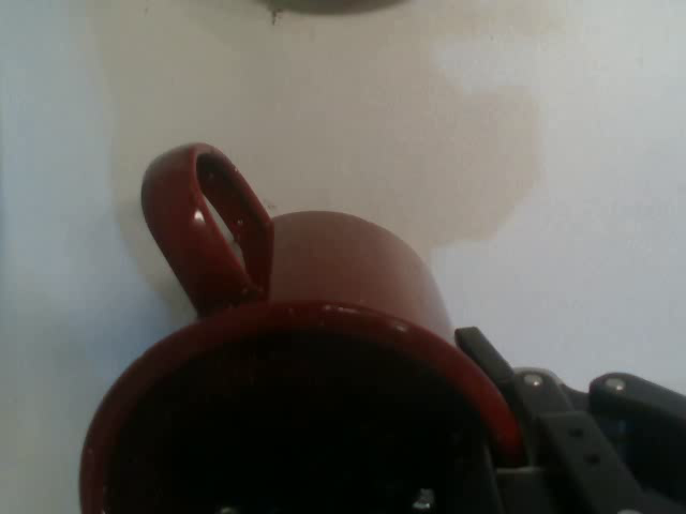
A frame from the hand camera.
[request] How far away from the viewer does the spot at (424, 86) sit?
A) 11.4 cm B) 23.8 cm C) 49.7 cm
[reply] B
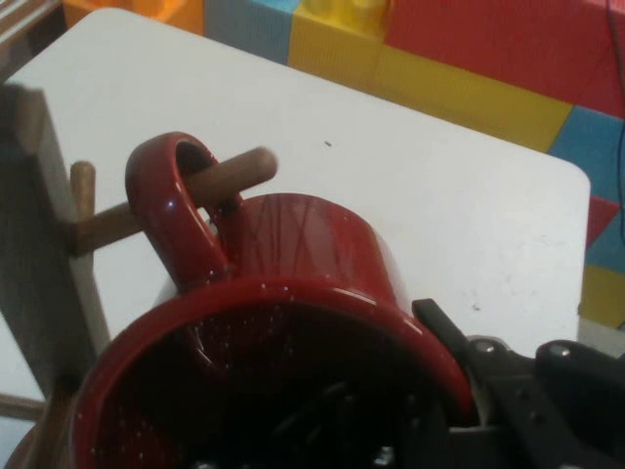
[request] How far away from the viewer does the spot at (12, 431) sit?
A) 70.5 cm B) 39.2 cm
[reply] B
